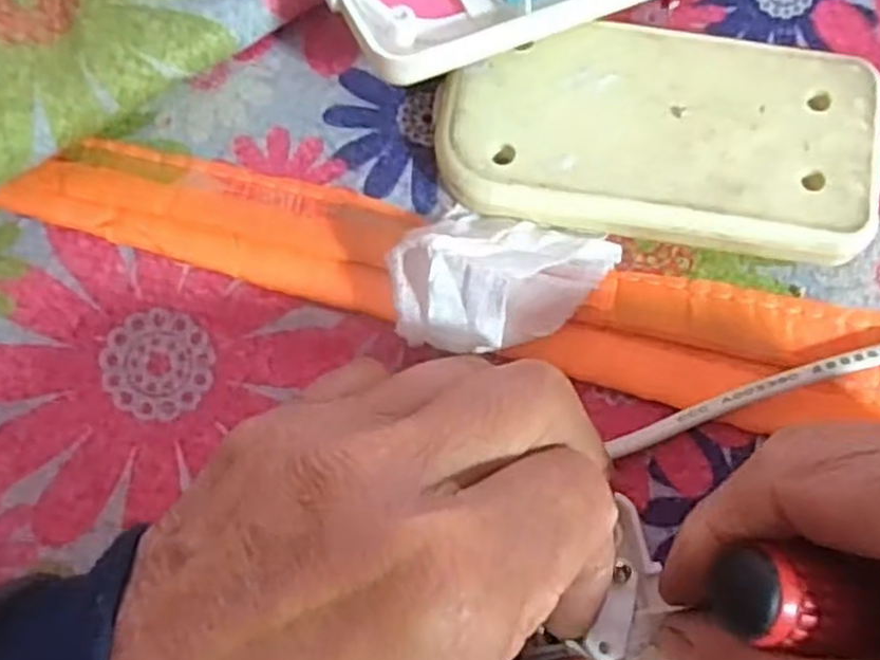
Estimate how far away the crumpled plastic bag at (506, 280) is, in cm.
19.3
